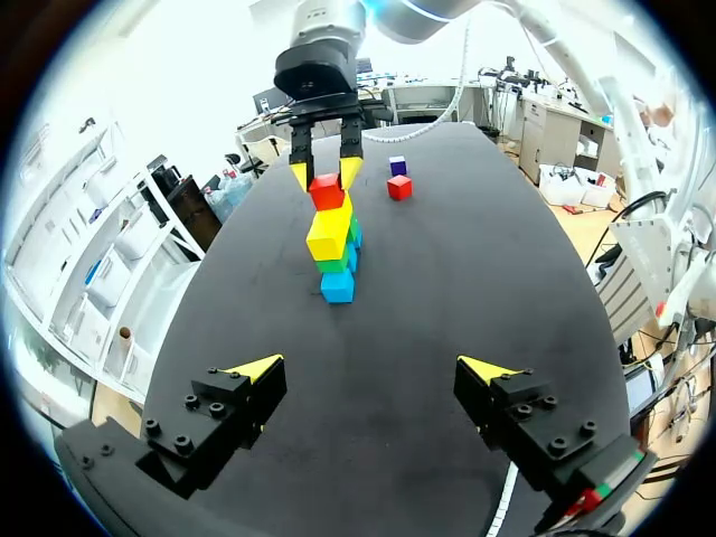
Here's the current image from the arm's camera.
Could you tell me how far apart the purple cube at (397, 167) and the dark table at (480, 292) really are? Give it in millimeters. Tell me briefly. roughly 307 mm
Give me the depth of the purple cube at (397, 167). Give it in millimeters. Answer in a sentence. I'd say 436 mm.
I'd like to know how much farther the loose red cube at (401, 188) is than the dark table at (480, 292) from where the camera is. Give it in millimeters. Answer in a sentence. It's 123 mm farther away.
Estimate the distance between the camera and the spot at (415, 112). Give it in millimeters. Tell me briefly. Approximately 2284 mm.
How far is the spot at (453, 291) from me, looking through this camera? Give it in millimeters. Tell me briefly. About 260 mm.
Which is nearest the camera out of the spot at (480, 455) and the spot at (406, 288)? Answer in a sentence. The spot at (480, 455) sits closer.
